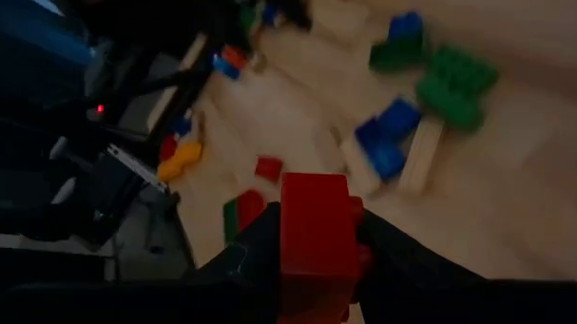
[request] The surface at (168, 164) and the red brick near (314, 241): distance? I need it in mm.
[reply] Roughly 614 mm in a straight line.
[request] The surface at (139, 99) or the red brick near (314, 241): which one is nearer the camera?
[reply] Closer: the red brick near (314, 241)
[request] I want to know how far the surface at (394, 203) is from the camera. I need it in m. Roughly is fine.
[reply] It's roughly 0.32 m from the lens.
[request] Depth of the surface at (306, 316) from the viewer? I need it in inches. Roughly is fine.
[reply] I'd estimate 3 in.
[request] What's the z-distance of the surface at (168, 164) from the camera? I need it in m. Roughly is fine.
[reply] 0.63 m from the camera.
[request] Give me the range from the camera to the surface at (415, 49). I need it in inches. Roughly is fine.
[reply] 13 in or so.
